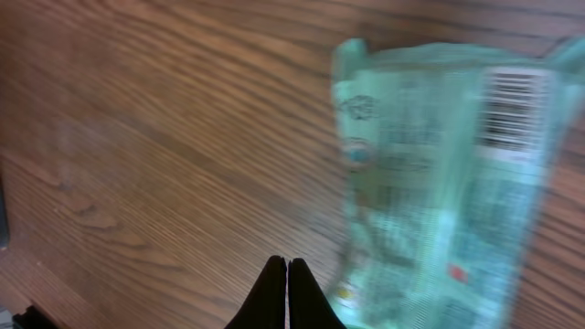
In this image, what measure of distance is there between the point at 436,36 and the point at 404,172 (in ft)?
0.179

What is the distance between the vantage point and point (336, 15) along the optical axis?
0.123m

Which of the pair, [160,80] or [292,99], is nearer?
[292,99]

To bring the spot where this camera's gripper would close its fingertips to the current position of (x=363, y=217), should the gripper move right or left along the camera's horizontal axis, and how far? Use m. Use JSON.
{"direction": "right", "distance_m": 0.035}

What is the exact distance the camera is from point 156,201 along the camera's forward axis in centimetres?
20.4

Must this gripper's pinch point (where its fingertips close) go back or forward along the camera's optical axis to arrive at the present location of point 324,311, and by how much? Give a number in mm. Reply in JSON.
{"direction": "back", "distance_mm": 34}

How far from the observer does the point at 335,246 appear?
0.504ft

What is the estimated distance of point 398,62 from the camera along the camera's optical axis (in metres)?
0.116

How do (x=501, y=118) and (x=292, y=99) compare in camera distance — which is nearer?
(x=501, y=118)

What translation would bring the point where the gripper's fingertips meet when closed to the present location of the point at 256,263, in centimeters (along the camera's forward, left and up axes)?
(8.5, 2.0, -2.6)

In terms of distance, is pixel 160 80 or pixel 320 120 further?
pixel 160 80

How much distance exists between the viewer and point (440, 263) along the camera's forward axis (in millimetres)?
129

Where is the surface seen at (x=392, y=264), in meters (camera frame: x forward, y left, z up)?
(0.139, -0.048, -0.048)

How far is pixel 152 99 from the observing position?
179 mm

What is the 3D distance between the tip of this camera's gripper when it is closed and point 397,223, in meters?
0.062

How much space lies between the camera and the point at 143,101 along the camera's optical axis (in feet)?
0.601

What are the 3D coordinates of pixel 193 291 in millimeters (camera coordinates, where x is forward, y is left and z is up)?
(214, 70, -93)

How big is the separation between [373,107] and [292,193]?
0.198ft

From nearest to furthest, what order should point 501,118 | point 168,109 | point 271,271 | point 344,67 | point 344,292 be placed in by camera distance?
point 271,271
point 501,118
point 344,67
point 344,292
point 168,109

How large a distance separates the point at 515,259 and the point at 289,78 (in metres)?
0.123

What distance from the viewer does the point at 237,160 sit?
0.541 ft

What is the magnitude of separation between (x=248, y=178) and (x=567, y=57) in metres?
0.140

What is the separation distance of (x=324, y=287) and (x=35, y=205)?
0.945ft

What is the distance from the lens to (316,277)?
0.164m

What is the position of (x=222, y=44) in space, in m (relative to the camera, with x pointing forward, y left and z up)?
(0.149, 0.034, 0.060)

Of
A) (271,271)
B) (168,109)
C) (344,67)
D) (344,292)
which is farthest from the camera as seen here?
(168,109)

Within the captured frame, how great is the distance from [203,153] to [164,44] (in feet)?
0.211
